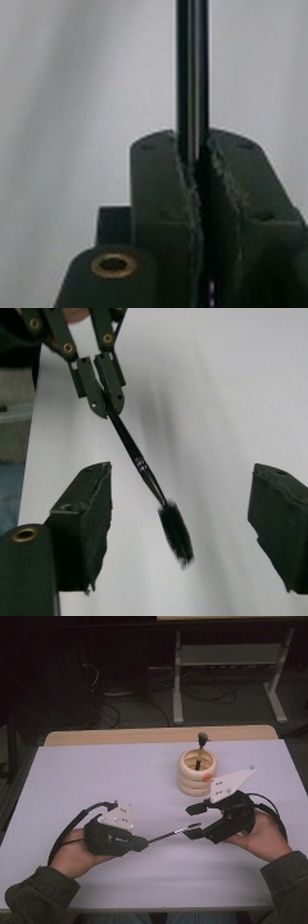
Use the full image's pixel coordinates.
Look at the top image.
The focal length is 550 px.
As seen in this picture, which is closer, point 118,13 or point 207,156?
point 207,156

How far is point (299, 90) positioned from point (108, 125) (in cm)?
7.7

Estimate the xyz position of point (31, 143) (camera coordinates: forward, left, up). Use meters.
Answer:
(0.207, 0.046, 0.004)

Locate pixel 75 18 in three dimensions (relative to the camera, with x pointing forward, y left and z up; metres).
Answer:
(0.230, 0.033, 0.057)

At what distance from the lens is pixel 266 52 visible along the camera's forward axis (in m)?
0.23

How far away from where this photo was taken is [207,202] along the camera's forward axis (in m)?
0.10

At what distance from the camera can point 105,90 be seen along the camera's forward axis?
0.714 feet

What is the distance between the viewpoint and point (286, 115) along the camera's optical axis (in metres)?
0.22

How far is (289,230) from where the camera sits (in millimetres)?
79

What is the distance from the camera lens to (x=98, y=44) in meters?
0.23

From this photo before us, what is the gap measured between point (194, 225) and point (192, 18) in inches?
1.93

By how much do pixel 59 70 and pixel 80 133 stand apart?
3.0cm

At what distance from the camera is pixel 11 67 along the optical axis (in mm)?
220

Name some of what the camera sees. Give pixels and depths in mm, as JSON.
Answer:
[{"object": "handle", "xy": [192, 29], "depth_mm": 112}]

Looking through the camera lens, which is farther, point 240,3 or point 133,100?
point 240,3

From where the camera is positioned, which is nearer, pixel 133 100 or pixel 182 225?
pixel 182 225

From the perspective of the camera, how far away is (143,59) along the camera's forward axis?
224 mm
